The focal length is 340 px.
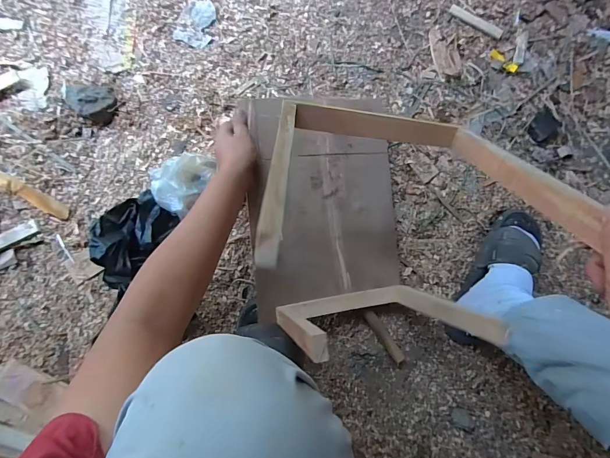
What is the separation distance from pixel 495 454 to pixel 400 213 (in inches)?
19.93

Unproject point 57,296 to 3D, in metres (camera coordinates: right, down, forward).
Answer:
(-0.504, 0.138, 0.685)

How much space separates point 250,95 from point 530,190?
562 mm

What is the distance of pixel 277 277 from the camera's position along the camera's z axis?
613 millimetres

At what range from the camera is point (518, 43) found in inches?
29.74

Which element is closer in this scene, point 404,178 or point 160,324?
point 160,324

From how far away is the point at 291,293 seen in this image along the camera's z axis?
623mm

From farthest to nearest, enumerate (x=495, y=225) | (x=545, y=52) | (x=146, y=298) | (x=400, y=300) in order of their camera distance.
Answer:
(x=545, y=52) > (x=495, y=225) > (x=400, y=300) > (x=146, y=298)

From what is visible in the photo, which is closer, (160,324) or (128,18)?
(160,324)

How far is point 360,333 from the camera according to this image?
2.256ft

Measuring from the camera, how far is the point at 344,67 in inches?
29.15

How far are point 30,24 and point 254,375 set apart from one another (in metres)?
0.939

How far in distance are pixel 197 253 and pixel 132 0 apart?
0.681 m

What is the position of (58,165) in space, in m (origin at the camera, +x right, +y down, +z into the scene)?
(-0.515, -0.132, 0.703)

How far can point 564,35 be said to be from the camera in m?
0.769

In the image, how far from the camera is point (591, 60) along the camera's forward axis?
2.510 feet

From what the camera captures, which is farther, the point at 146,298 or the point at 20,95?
the point at 20,95

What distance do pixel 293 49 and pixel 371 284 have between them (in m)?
0.534

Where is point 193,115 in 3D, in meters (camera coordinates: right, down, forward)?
(-0.232, -0.235, 0.700)

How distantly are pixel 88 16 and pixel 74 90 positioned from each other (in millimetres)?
178

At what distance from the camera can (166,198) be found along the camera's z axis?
64.2 centimetres

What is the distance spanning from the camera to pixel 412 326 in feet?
2.281

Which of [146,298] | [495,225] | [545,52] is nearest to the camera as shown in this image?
[146,298]
